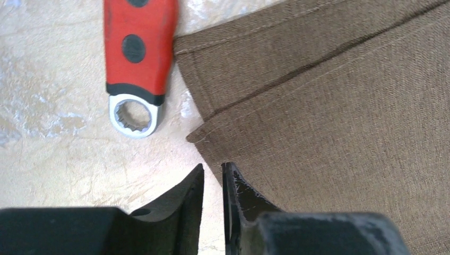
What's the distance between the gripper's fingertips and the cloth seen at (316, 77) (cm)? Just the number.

8.4

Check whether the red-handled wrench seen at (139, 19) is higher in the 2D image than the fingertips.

yes

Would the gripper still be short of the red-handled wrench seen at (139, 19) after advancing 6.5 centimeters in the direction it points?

no

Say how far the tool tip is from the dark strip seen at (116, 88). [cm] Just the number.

7.6

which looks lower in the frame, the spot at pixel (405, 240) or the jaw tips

the spot at pixel (405, 240)

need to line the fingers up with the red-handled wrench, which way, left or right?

left

